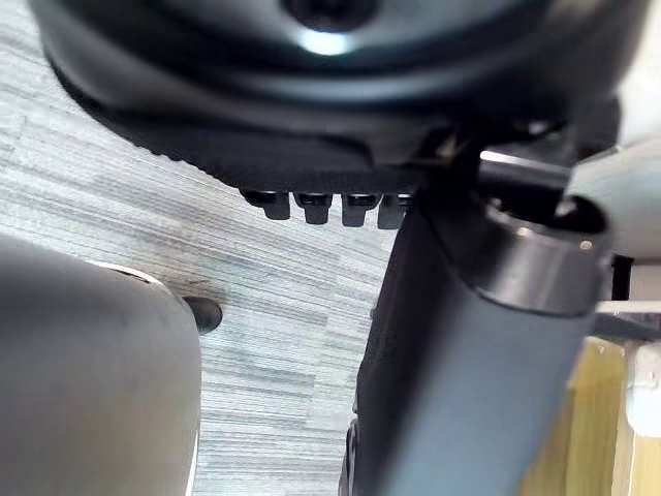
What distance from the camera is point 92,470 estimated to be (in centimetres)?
10.9

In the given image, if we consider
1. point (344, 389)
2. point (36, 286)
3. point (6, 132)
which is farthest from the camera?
point (344, 389)

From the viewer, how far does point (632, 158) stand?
514 millimetres

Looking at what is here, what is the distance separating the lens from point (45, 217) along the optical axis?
17.74 inches

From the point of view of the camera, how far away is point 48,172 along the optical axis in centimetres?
45.2

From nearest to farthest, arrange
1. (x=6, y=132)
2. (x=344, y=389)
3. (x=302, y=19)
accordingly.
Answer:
(x=302, y=19)
(x=6, y=132)
(x=344, y=389)

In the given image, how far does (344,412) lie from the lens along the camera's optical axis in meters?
0.639

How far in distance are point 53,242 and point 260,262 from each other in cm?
30.4

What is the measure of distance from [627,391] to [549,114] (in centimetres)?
33.7

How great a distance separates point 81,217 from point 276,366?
39.9 centimetres

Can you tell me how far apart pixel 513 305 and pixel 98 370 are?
0.148 meters

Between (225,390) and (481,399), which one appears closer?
(481,399)

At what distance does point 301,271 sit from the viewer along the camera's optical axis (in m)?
0.611

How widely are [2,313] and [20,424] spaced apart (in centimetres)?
3.3

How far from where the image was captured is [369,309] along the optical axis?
0.674 m

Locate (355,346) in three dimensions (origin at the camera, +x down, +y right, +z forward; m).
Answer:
(0.176, 0.026, 0.657)

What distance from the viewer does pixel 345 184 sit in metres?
0.061

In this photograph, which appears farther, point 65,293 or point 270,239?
point 270,239

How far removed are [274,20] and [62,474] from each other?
14.1 centimetres

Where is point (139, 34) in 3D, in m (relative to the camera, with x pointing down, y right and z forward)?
(-0.028, -0.025, 0.037)

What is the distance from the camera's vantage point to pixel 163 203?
0.515 metres

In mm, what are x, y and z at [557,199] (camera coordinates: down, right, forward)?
(-9, 30, 42)

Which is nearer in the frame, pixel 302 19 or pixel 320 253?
pixel 302 19
